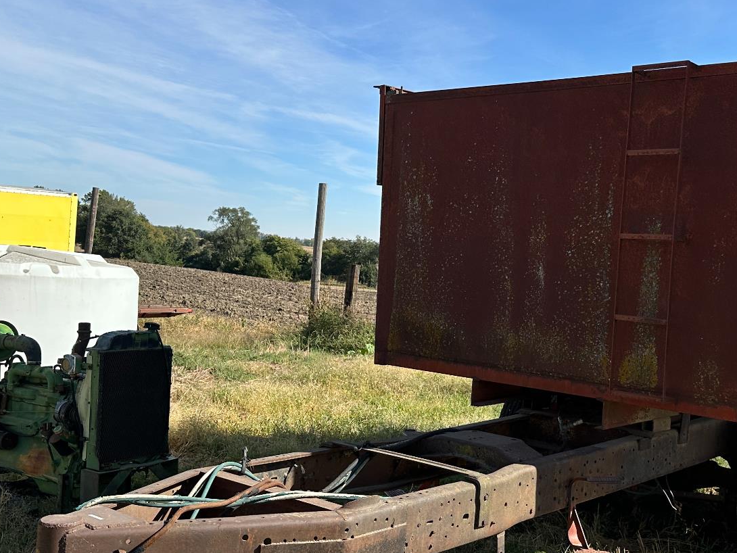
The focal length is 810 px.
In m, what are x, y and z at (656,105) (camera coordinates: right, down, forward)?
(1.30, -0.77, 3.58)

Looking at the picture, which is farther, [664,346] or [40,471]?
[40,471]

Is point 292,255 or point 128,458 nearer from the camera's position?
point 128,458

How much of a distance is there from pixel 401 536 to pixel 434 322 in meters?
1.75

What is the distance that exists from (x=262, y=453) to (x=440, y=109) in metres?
3.05

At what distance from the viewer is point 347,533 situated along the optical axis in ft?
8.89

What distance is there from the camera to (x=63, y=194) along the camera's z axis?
14.4 meters

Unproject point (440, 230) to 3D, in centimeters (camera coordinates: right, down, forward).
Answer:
(40, -25, 443)

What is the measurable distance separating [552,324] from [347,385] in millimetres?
5503

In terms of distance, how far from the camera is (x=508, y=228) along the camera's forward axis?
4.12 meters

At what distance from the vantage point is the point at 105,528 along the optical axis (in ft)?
8.16

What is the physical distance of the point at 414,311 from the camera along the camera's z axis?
4542 millimetres

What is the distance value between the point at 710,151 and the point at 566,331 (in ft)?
3.51

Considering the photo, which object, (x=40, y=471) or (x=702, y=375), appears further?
(x=40, y=471)

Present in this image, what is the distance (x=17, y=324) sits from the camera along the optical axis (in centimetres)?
625

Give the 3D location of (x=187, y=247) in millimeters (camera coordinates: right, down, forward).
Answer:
(-11984, -1866, 56430)

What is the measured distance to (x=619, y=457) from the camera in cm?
383

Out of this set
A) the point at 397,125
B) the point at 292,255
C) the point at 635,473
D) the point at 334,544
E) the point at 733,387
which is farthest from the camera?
the point at 292,255

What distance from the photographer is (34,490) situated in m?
5.39

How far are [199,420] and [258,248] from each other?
42051 millimetres

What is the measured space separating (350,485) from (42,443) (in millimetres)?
2018

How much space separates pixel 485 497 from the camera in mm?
3158

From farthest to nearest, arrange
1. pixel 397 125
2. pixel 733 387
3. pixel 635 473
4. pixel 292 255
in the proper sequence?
pixel 292 255
pixel 397 125
pixel 635 473
pixel 733 387
